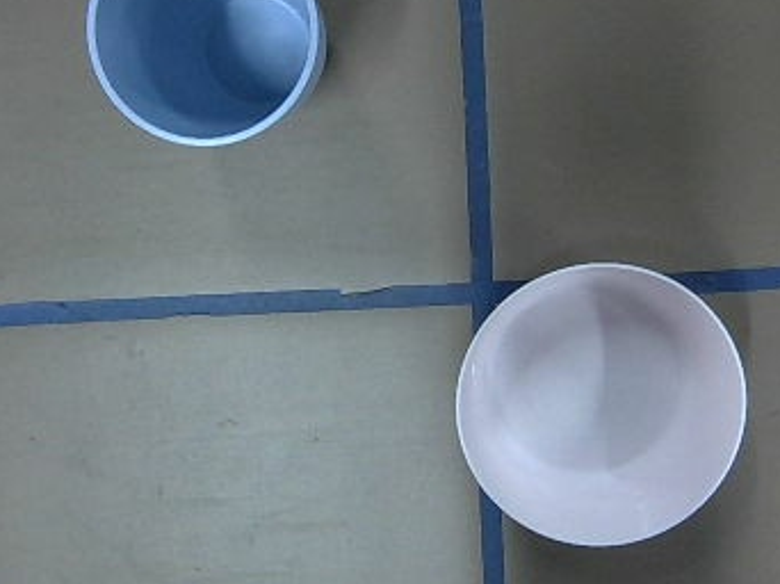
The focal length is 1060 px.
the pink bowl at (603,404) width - 12.1 centimetres.
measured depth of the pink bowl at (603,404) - 47.9 centimetres.
